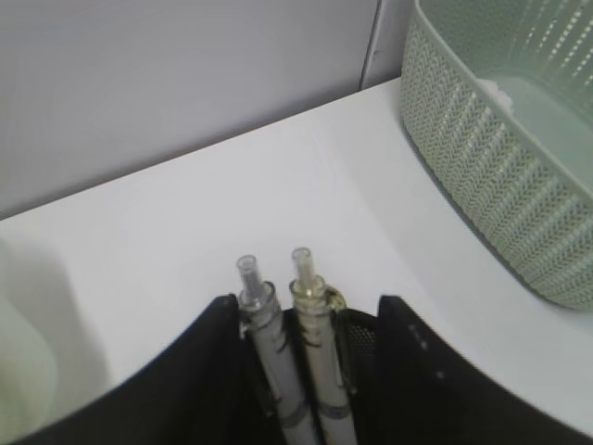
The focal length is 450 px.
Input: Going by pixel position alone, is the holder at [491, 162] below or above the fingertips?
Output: above
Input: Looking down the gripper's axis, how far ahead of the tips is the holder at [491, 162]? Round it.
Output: about 12 cm
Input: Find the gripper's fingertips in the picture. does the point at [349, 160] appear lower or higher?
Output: higher
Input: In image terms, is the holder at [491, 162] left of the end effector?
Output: no
